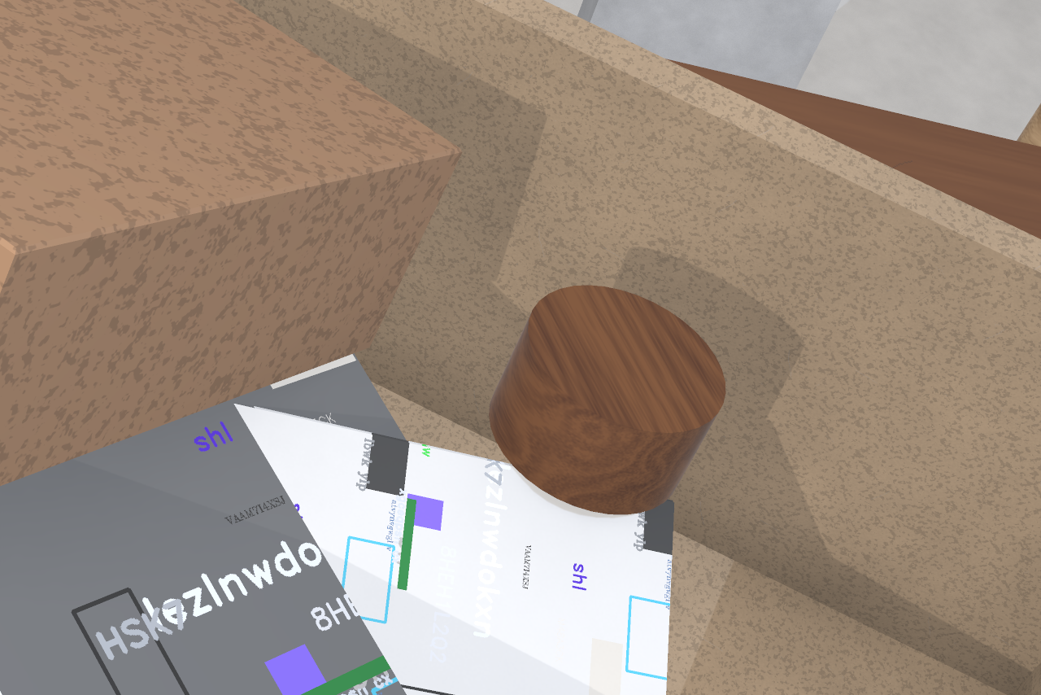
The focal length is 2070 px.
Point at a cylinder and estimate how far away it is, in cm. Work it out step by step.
Pixel: (606, 399)
Opposite edges: (514, 349), (695, 451)
Size in pixels = sqrt((695 - 514)**2 + (451 - 349)**2) = 208 px
Physical size ~ 5.2 cm
Depth = focal length * physical size / size in pixels = 2070 * 5.2 / 208 = 51.8 cm
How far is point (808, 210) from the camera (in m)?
0.552
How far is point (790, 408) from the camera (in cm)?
60.7
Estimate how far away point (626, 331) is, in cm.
52.7
